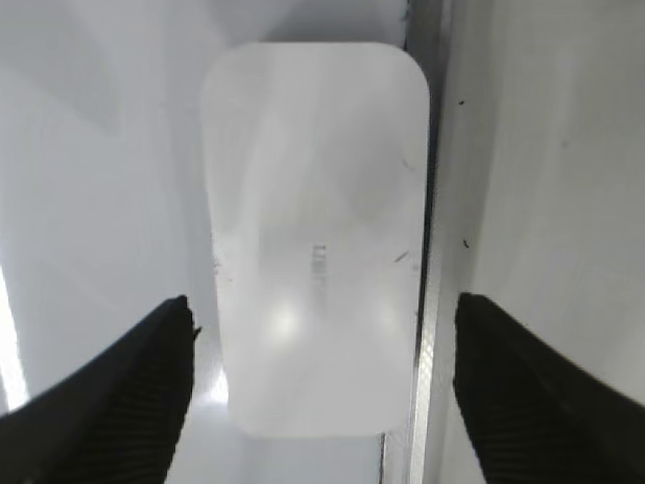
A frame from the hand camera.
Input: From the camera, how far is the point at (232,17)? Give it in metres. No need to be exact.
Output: 0.15 m
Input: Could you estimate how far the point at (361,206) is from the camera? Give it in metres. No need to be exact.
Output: 0.14 m
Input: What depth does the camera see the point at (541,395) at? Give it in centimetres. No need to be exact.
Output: 8 cm
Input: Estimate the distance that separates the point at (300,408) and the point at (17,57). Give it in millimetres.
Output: 141 mm
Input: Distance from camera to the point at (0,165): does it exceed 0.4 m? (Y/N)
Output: N
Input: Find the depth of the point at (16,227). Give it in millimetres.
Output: 176 mm
